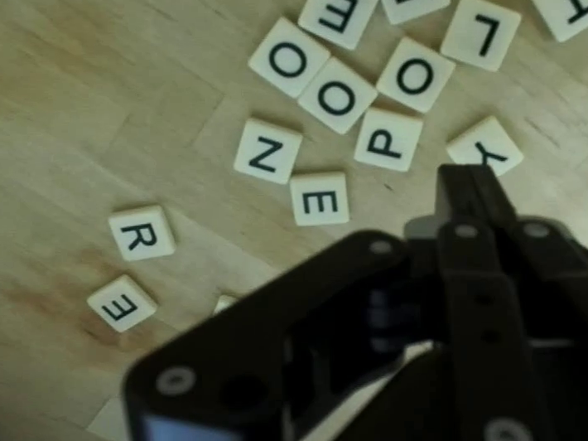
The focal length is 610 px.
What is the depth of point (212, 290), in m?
0.224
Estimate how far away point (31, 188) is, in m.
0.207
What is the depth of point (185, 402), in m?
0.082
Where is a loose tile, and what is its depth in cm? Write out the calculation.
Position in the image: (336, 95)
Edges: (320, 120), (356, 73)
Span in the image = sqrt((356 - 320)^2 + (120 - 73)^2) = 59 px
Physical span ≈ 1.9 cm
Depth = focal length * physical span / span in the image = 610 * 1.9 / 59 = 19.6 cm
